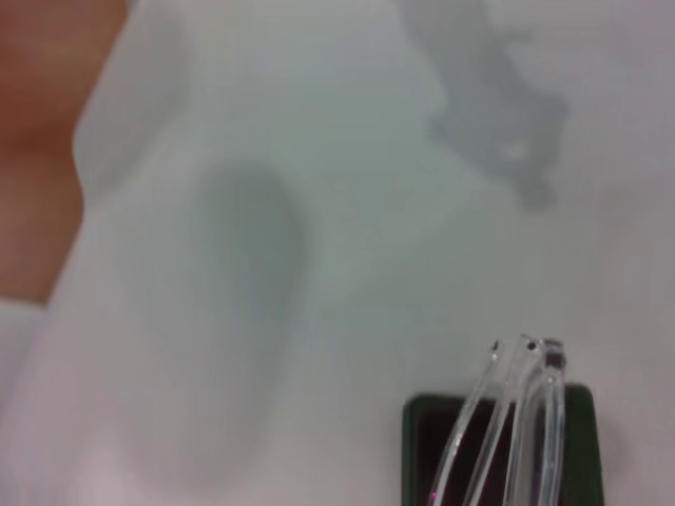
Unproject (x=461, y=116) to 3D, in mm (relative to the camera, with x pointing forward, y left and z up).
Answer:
(440, -80, 95)

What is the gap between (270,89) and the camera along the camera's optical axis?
1.365 ft

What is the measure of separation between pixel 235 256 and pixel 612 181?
10.34 inches

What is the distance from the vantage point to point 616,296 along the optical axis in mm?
405

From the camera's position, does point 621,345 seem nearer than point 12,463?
No

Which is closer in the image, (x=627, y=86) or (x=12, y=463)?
(x=12, y=463)

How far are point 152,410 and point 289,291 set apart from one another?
0.311 ft

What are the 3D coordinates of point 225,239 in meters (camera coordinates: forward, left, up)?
(0.366, 0.069, 0.008)

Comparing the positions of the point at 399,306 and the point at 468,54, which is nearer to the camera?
the point at 399,306

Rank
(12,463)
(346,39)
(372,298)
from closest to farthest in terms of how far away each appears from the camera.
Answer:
(12,463) → (372,298) → (346,39)

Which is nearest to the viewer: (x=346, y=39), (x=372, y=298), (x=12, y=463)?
(x=12, y=463)

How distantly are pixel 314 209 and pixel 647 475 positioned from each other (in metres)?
0.244

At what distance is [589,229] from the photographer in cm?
42.2

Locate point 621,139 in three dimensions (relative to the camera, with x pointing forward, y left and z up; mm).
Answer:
(459, -197, 82)

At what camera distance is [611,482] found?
14.15 inches

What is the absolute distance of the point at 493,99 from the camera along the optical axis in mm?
452

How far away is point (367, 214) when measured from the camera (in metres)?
0.391

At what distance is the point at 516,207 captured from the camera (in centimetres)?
41.7

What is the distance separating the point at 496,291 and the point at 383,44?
19.4 cm

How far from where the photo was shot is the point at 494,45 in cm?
47.6

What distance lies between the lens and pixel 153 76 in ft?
1.318

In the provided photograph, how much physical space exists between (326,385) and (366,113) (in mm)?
185

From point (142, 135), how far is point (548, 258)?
26.2 centimetres
